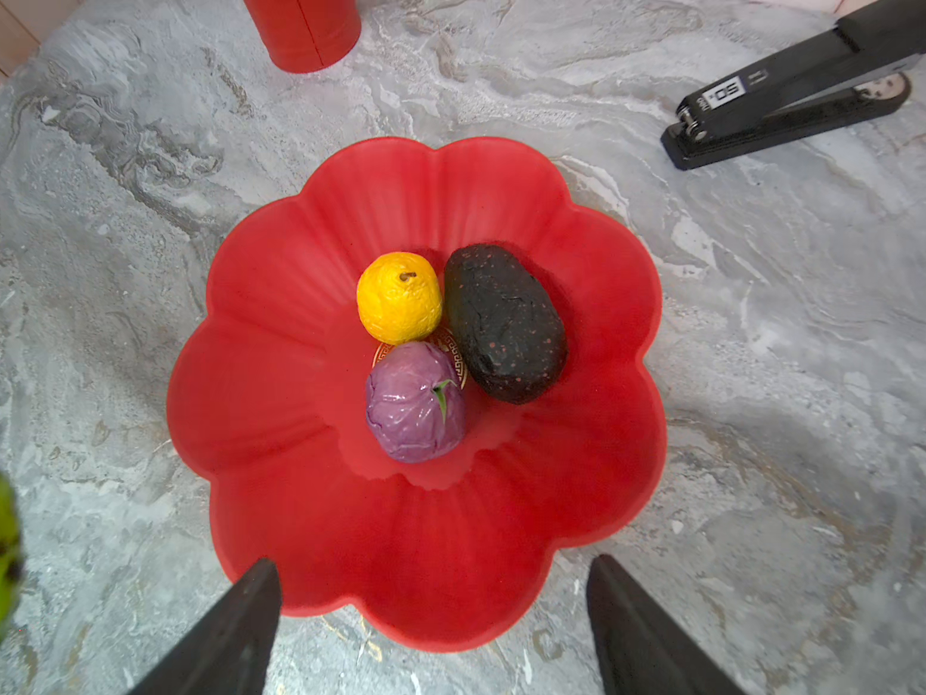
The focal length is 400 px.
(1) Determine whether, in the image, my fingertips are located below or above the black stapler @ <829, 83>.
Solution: In the image, the fingertips are below the black stapler @ <829, 83>.
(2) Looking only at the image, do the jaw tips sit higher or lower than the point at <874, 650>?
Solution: The jaw tips are higher in the image.
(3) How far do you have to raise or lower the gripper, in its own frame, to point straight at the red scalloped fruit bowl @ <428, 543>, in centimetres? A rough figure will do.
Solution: For the arm to point straight at the red scalloped fruit bowl @ <428, 543>, its up/down shift in the gripper frame is 8 cm down.
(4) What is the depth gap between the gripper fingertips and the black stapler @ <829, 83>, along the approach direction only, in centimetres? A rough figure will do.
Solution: 21 cm.
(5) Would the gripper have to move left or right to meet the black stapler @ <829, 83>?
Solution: Right, I think.
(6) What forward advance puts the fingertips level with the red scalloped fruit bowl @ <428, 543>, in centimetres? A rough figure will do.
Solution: The red scalloped fruit bowl @ <428, 543> is 7 cm ahead.
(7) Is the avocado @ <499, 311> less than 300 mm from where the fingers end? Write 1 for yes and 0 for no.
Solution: 1
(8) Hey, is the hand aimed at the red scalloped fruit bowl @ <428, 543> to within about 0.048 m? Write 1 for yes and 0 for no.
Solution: 0
